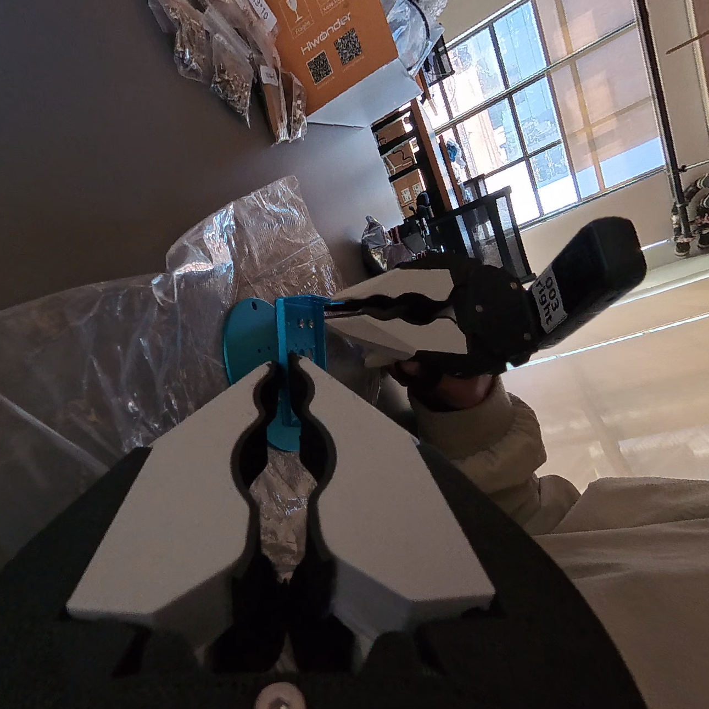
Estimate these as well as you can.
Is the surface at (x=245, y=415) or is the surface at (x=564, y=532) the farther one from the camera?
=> the surface at (x=564, y=532)
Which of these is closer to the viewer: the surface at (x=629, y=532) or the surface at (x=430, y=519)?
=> the surface at (x=430, y=519)
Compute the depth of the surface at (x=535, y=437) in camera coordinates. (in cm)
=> 39.5 centimeters
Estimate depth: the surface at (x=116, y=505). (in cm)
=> 7.3 centimeters
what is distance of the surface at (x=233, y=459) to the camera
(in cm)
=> 8.7 centimeters
